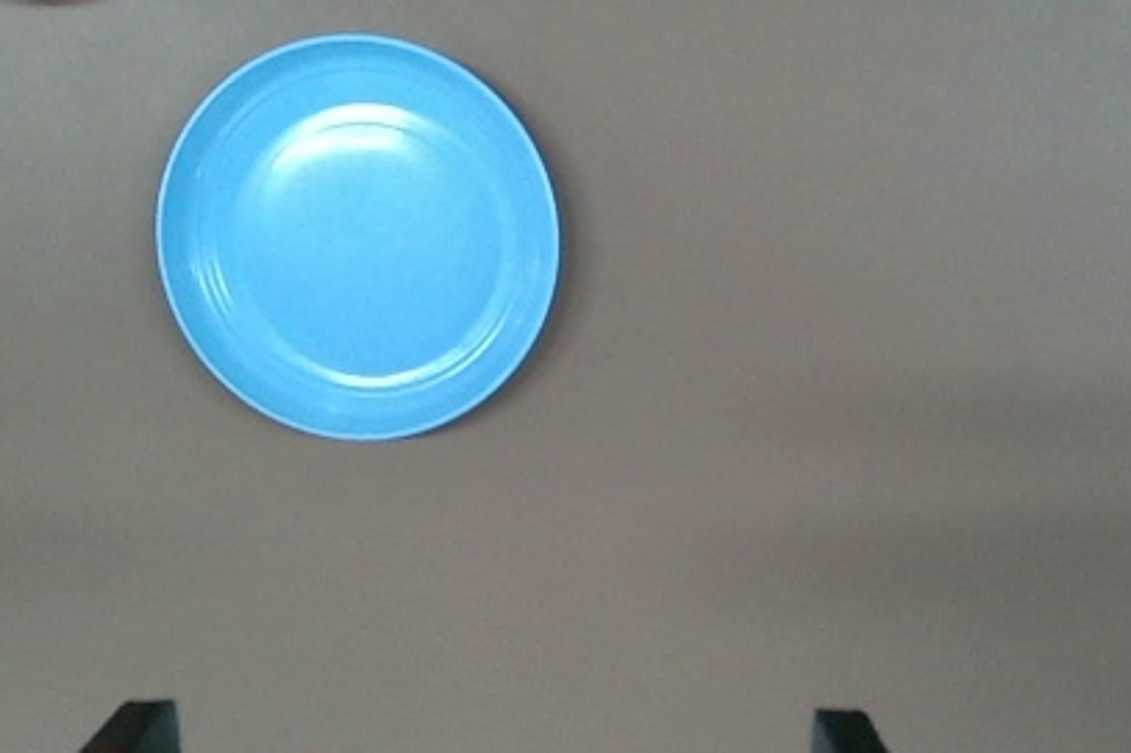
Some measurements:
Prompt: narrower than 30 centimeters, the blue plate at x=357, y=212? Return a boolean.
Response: true

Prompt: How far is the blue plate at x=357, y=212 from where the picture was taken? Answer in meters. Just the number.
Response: 0.545

